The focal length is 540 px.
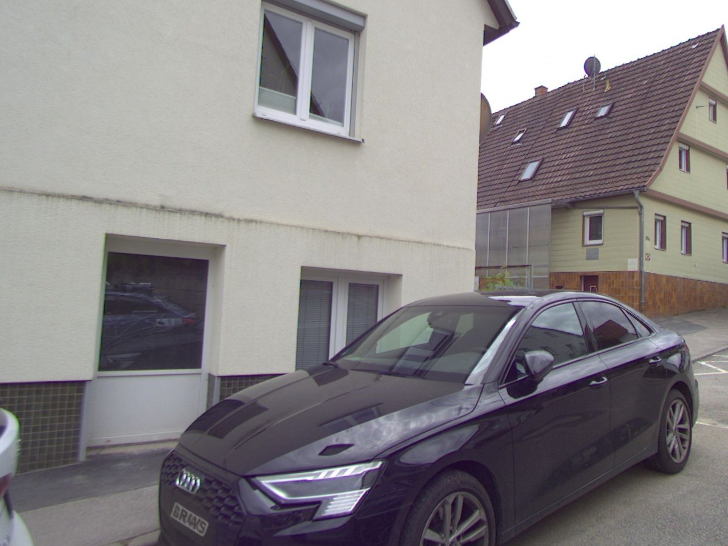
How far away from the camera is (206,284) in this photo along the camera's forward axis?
536cm

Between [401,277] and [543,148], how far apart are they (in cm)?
1896

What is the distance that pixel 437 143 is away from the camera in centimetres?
650

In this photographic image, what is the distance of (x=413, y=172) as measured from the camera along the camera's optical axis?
632 centimetres

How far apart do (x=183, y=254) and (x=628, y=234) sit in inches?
625

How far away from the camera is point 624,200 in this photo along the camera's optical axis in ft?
57.1

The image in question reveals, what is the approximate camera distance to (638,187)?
17356 mm

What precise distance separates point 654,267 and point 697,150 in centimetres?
519

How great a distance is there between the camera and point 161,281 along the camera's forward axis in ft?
17.0

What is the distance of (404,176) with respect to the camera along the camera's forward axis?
626 centimetres

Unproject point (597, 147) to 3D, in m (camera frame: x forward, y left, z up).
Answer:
(19.98, -8.96, 4.62)

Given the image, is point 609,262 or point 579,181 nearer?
point 609,262

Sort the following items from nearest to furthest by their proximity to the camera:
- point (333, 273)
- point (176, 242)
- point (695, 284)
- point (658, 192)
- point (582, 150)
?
1. point (176, 242)
2. point (333, 273)
3. point (658, 192)
4. point (695, 284)
5. point (582, 150)

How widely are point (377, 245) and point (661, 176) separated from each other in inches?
604

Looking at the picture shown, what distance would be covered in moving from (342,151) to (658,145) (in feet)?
51.9

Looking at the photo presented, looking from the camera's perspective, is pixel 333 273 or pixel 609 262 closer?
pixel 333 273

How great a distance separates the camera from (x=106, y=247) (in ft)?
16.2

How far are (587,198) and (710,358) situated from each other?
10171 millimetres

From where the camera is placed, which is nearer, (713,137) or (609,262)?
(609,262)

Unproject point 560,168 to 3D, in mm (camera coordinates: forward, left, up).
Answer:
(20841, -7853, 4003)

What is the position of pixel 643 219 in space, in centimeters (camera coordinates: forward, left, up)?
(1691, -910, 166)

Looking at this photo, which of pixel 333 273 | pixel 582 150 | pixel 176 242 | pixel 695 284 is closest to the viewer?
pixel 176 242

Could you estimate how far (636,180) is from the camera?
56.0 feet
